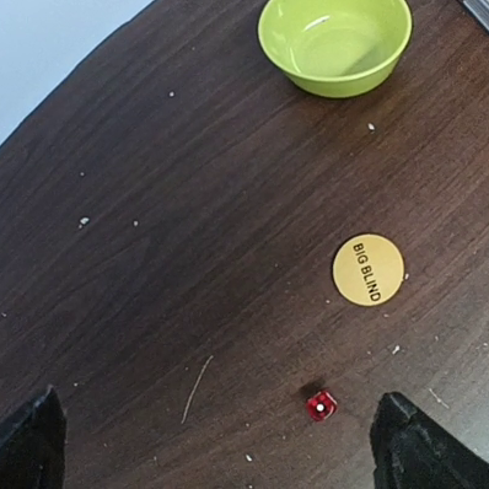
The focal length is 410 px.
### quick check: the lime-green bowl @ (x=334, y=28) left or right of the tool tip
right

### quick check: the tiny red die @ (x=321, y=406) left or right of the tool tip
right

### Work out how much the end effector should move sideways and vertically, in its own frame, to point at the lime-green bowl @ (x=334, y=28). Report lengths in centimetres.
right: 9.8 centimetres; up: 9.2 centimetres

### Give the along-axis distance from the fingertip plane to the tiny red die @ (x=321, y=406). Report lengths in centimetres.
9.7 centimetres

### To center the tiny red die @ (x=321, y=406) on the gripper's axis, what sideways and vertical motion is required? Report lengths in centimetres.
right: 6.5 centimetres; down: 12.1 centimetres

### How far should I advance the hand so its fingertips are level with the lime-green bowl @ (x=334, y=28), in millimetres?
285 millimetres

